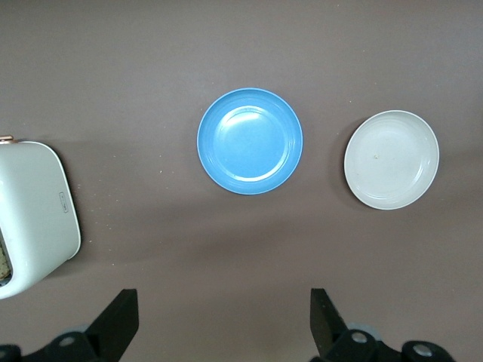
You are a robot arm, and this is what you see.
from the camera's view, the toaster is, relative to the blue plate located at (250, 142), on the left.
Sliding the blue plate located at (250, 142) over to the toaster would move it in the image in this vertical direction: down.
